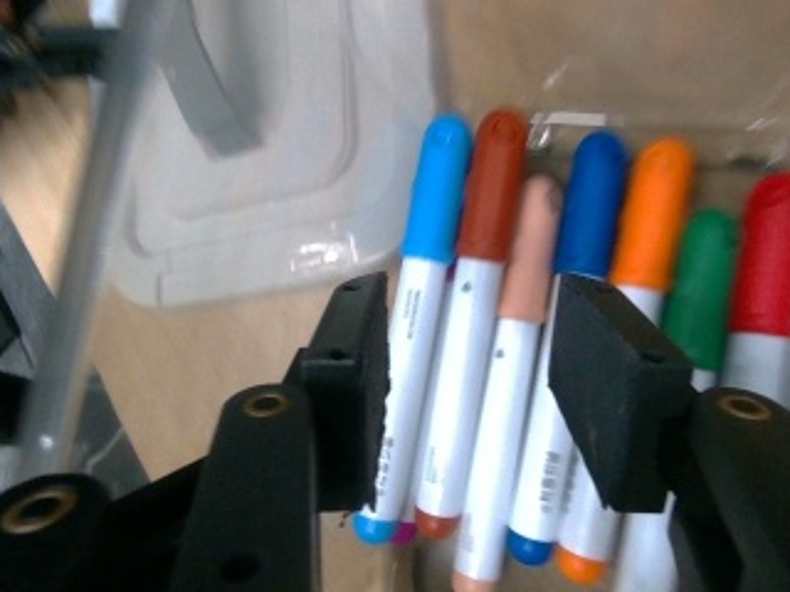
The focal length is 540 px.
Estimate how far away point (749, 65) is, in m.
0.173
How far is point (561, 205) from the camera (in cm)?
17.2
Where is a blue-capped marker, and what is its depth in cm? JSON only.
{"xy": [428, 247], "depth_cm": 16.5}
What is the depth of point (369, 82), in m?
0.210
